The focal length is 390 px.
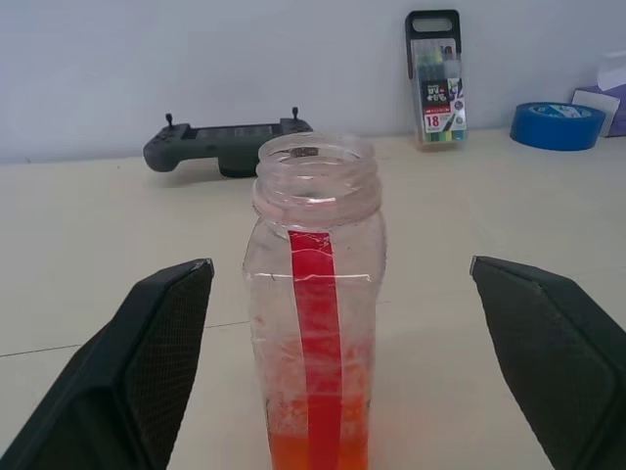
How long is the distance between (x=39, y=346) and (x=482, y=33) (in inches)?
26.23

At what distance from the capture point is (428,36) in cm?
55.5

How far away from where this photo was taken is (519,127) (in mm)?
592

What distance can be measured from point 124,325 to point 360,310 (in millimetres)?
64

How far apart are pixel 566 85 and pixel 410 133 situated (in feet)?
0.911

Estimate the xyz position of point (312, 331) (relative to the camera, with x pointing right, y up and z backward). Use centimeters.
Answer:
(-0.1, -2.7, -11.1)

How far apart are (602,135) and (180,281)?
0.729m

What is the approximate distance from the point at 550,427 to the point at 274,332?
7.1 centimetres

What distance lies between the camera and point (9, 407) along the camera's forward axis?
21.7cm

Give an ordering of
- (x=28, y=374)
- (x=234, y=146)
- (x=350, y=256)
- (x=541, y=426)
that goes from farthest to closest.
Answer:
(x=234, y=146) → (x=28, y=374) → (x=350, y=256) → (x=541, y=426)

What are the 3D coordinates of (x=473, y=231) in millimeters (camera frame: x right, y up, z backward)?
(153, 4, -370)

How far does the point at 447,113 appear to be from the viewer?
1.806 feet

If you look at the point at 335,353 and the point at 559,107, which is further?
the point at 559,107

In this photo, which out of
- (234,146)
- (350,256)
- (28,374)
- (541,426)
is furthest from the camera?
(234,146)

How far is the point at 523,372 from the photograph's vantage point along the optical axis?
7.8 centimetres

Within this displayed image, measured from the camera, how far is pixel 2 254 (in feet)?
1.172

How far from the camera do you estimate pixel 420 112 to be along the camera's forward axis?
55.1 cm

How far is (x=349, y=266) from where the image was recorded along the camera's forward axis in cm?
10.4

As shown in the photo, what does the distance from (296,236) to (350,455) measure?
9.5 cm

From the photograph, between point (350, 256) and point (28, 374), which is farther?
point (28, 374)

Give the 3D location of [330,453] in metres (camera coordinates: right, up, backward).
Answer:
(0.006, -0.080, -0.141)

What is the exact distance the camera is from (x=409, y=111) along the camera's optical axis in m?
0.620

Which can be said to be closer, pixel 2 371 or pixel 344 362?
pixel 344 362
